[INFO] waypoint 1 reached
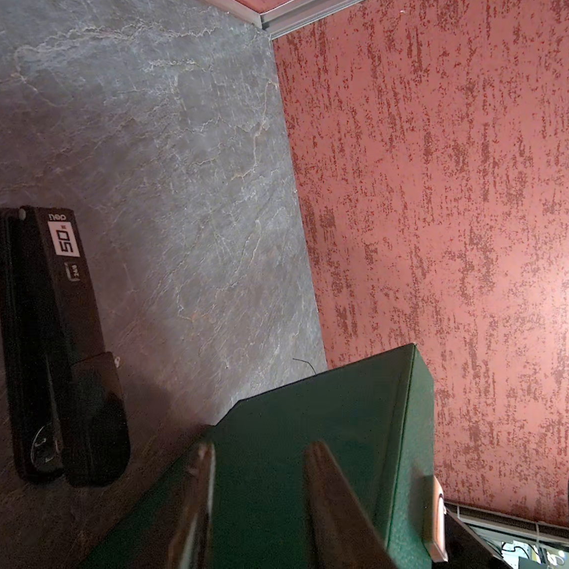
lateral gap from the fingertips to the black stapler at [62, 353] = 0.102 m left
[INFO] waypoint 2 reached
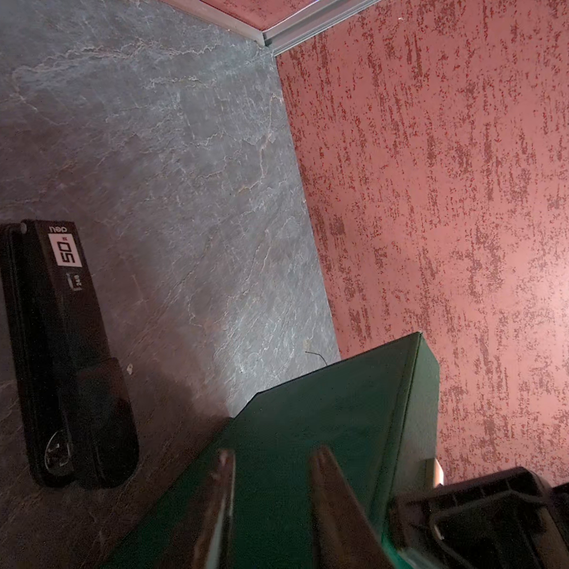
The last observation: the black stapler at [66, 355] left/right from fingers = 0.110 m left
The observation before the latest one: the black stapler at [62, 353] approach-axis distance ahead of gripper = 0.076 m
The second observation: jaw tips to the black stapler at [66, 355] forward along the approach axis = 0.074 m
